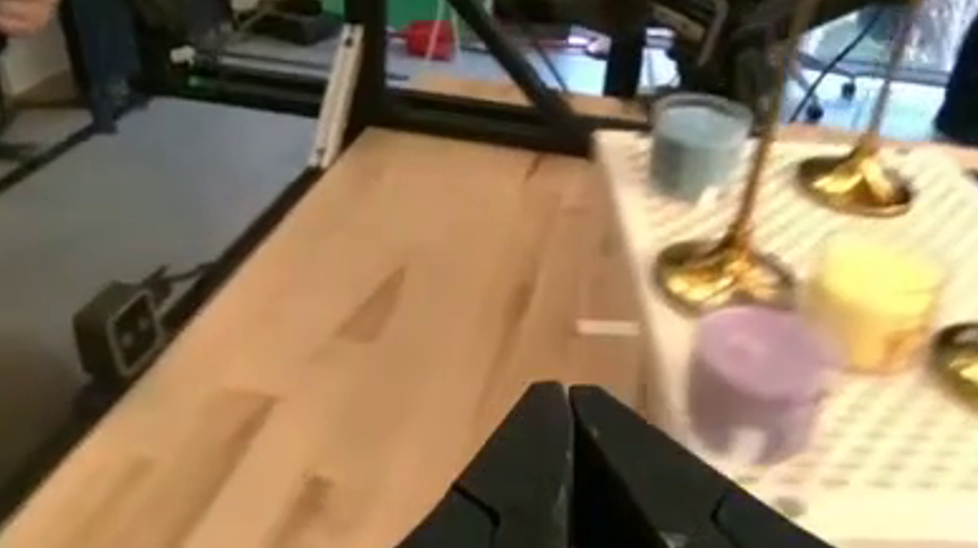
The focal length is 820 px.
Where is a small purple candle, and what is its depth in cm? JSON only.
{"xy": [764, 359], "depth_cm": 28.0}
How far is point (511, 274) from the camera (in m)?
0.666
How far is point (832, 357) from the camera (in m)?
0.282
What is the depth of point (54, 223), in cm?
233.5
